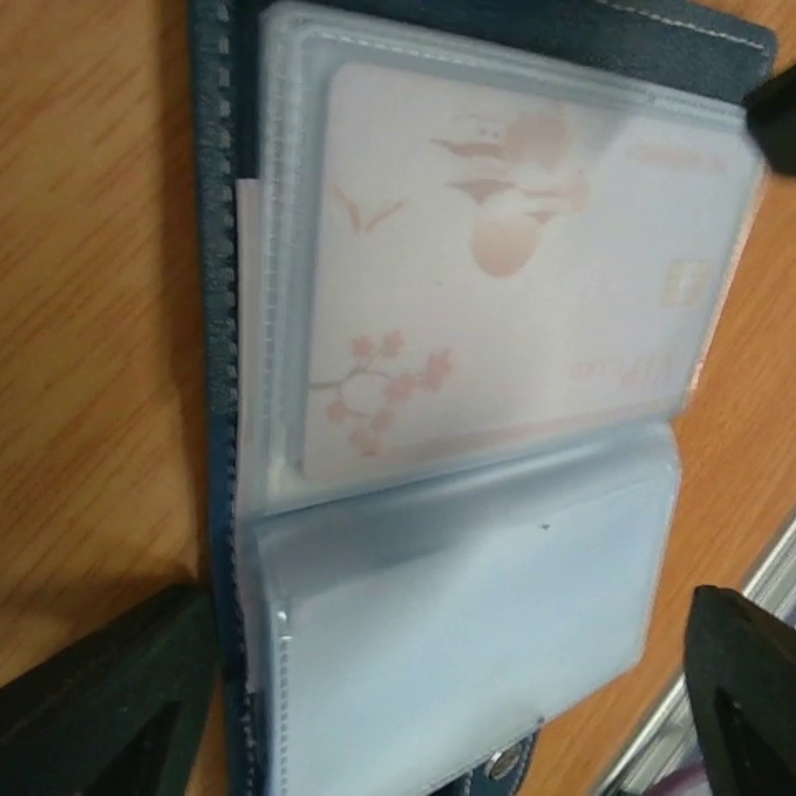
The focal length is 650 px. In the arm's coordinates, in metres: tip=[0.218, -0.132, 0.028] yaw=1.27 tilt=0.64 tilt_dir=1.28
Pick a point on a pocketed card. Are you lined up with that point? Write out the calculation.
Pocketed card: at (503, 228)
Where the gripper would land if lowered vertically: (416, 589)
Offset right in the picture ≈ 0.018 m
Offset up in the picture ≈ 0.054 m
Picture right, in the arm's axes = (cos(yaw), sin(yaw)) = (cos(1.27), sin(1.27)) = (0.296, 0.955)
Picture up, in the arm's axes = (-sin(yaw), cos(yaw)) = (-0.955, 0.296)
Move = offset right × picture right + offset up × picture up = 0.018 × (0.296, 0.955) + 0.054 × (-0.955, 0.296) = (-0.046, 0.033) m
Goal = tip + move = (0.218, -0.132) + (-0.046, 0.033) = (0.172, -0.099) m
Length of the move = √((-0.046)² + 0.033²) = 0.057 m
Lined up (within 0.02 m)? 0.057 ≥ 0.02, so no
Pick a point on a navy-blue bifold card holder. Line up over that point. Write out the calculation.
Navy-blue bifold card holder: at (708, 57)
Where the gripper would land if lowered vertically: (416, 589)
Offset right in the picture ≈ 0.063 m
Offset up in the picture ≈ 0.076 m
Picture right, in the arm's axes = (cos(yaw), sin(yaw)) = (cos(1.27), sin(1.27)) = (0.296, 0.955)
Picture up, in the arm's axes = (-sin(yaw), cos(yaw)) = (-0.955, 0.296)
Move = offset right × picture right + offset up × picture up = 0.063 × (0.296, 0.955) + 0.076 × (-0.955, 0.296) = (-0.054, 0.083) m
Goal = tip + move = (0.218, -0.132) + (-0.054, 0.083) = (0.164, -0.049) m
Length of the move = √((-0.054)² + 0.083²) = 0.099 m
Lined up to begin with (within 0.02 m)? 0.099 ≥ 0.02, so no
